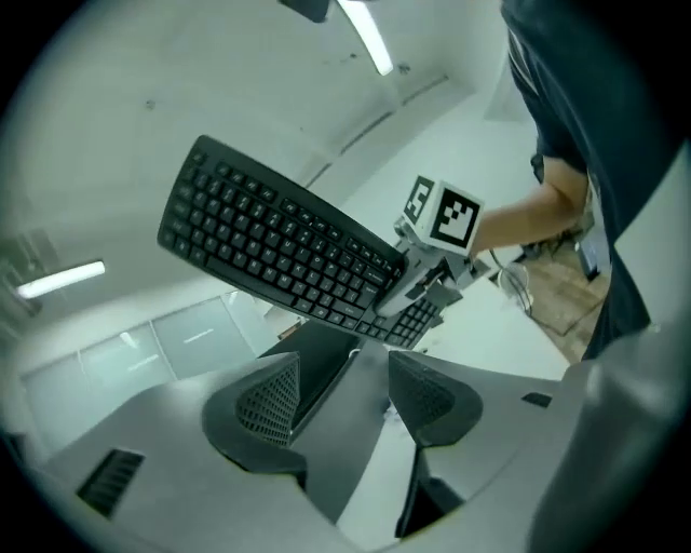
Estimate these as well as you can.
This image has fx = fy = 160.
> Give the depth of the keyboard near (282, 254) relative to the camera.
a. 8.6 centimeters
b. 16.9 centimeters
b
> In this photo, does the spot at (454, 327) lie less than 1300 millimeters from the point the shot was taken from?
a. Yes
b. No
a
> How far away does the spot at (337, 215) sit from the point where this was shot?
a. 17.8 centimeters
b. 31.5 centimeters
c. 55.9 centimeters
a
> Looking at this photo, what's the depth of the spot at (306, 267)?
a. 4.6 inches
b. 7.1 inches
b
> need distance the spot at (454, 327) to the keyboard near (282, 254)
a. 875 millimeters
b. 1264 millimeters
a
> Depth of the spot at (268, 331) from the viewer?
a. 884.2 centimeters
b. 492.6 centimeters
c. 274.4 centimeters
c
